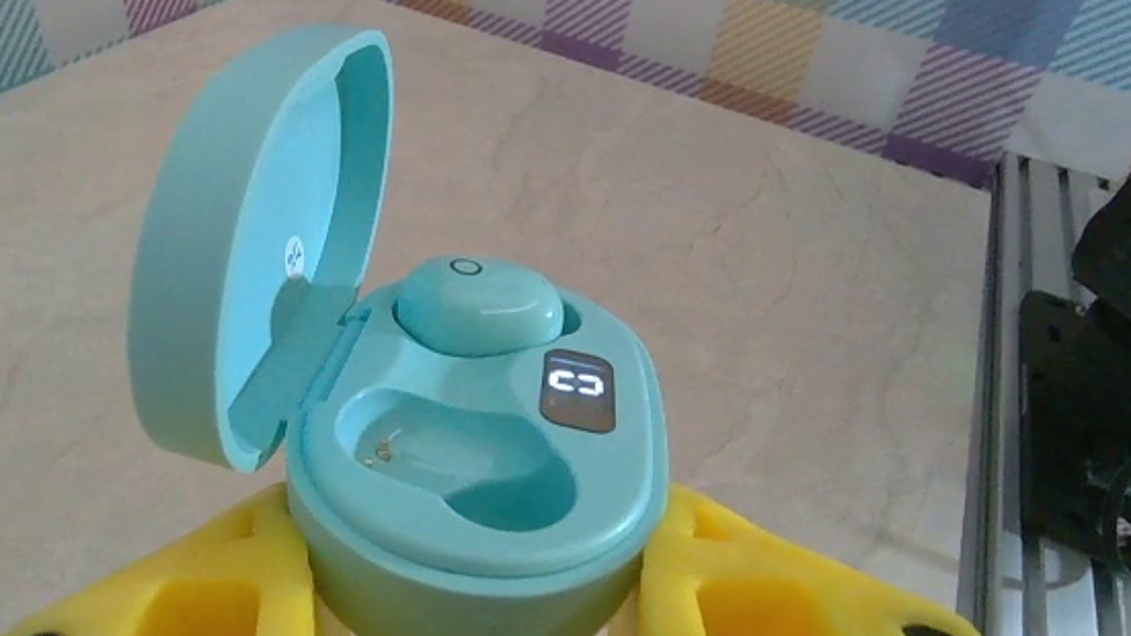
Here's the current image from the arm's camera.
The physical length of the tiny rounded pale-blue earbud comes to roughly 21 mm.
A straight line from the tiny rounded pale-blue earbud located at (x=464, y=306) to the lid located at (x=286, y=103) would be 37 mm long.
